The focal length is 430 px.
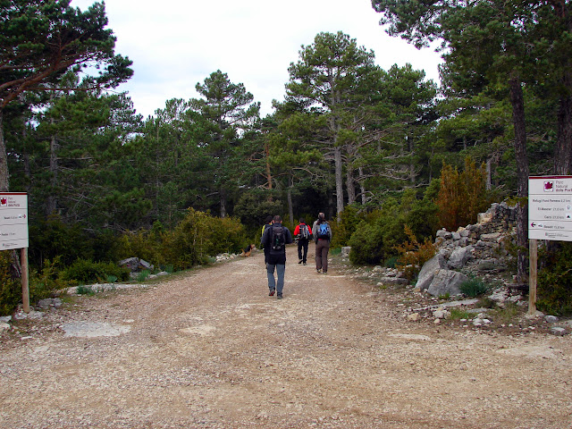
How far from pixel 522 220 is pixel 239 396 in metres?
5.86

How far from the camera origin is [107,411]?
3.81 metres

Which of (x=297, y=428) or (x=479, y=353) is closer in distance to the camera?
(x=297, y=428)

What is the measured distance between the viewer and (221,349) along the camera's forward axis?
5.54m

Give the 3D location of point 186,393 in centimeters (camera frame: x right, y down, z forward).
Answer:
(-98, 175, 418)

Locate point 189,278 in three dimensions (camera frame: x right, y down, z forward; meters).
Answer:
(-2.80, 1.86, 12.44)

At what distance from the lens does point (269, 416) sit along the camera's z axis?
3.68 m

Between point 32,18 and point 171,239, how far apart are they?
8353mm

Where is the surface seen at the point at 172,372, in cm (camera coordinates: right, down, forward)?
(-127, 176, 476)

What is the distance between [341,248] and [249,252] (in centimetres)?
628

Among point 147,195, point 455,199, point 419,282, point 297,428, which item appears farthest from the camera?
point 147,195

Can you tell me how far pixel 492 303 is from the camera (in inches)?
274

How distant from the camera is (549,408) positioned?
3.64 m

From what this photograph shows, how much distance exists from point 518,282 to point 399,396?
439cm

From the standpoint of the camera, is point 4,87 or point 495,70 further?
point 4,87

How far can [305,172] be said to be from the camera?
143 ft

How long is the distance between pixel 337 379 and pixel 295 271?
8957 millimetres

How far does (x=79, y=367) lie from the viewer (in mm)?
4949

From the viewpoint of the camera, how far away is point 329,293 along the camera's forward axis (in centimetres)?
928

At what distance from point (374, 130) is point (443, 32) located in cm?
1961

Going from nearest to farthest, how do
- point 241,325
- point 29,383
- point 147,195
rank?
1. point 29,383
2. point 241,325
3. point 147,195

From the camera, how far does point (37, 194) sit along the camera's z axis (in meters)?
17.7

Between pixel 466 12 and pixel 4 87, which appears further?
pixel 4 87
